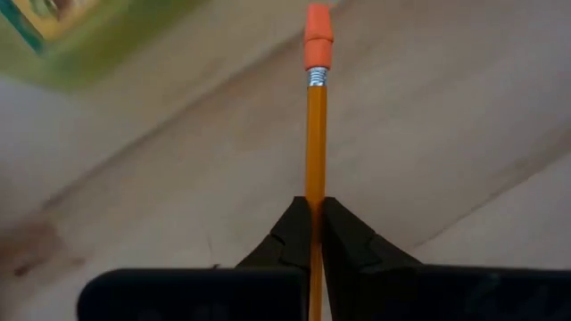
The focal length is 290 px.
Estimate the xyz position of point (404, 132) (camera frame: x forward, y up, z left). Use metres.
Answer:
(0.165, 0.018, -0.067)

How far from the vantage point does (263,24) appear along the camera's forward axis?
172 mm

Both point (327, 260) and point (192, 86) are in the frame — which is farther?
point (192, 86)

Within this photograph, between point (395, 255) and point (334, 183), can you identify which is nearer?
point (395, 255)

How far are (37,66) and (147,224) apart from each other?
120 mm

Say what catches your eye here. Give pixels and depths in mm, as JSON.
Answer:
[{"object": "thin orange pencil", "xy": [316, 134], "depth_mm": 97}]

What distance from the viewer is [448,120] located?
6.45 inches

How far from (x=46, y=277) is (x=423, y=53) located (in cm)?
26.2

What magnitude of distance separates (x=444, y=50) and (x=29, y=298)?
28.8cm

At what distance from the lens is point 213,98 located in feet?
0.564

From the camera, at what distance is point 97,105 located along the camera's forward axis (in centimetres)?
17.5

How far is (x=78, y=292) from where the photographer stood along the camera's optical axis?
0.173 m

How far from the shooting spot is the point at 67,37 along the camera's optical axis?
0.162 m

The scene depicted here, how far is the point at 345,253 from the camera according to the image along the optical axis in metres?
0.065

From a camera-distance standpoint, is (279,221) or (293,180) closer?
(279,221)

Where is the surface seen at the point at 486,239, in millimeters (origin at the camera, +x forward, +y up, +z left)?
(159, -42, -111)

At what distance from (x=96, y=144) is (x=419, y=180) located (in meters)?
0.193

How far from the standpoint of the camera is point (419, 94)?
0.165 metres
